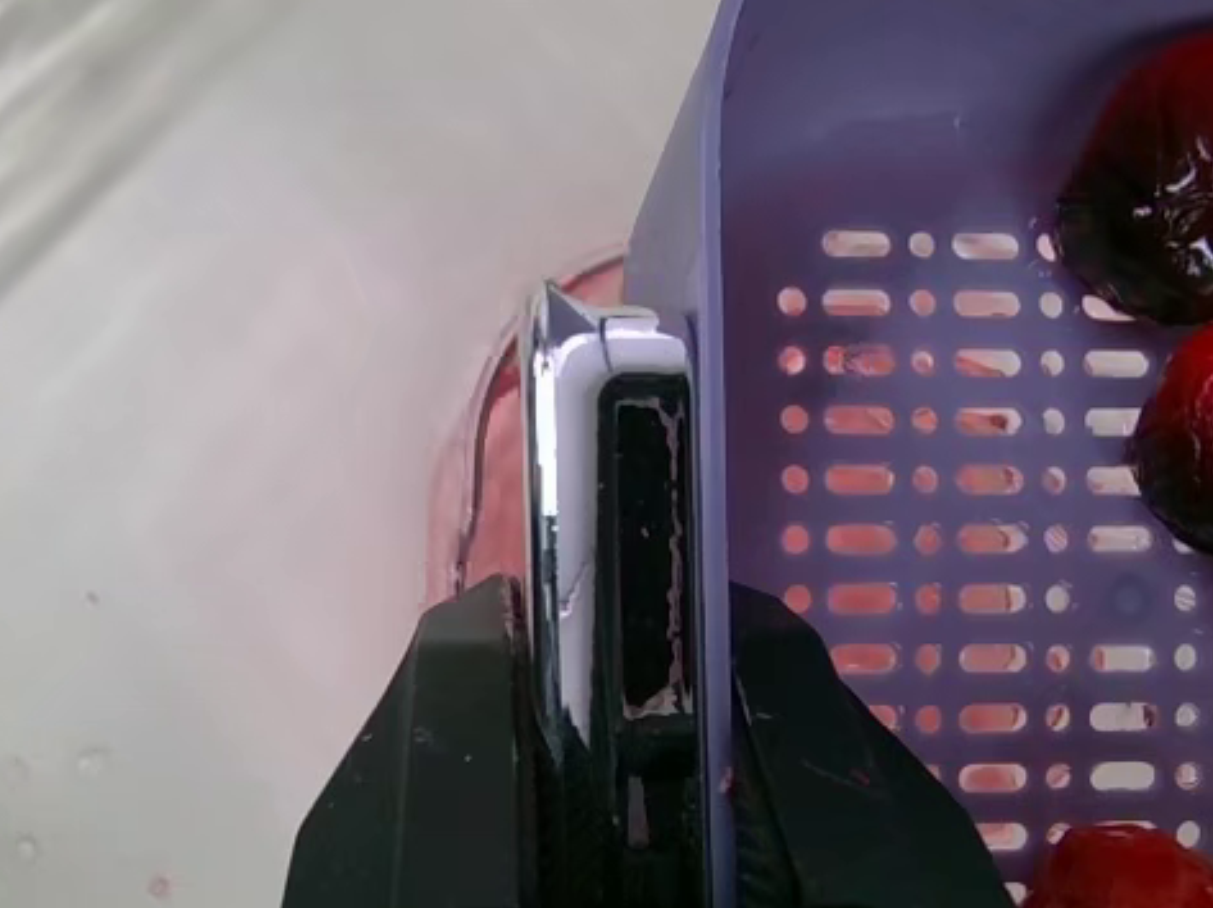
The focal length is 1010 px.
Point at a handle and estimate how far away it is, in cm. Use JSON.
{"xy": [616, 496], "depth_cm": 7.0}
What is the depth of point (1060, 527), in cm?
14.0
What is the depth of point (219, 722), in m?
0.224
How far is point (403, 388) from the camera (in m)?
0.237
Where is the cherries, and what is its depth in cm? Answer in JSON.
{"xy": [1193, 137], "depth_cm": 11.9}
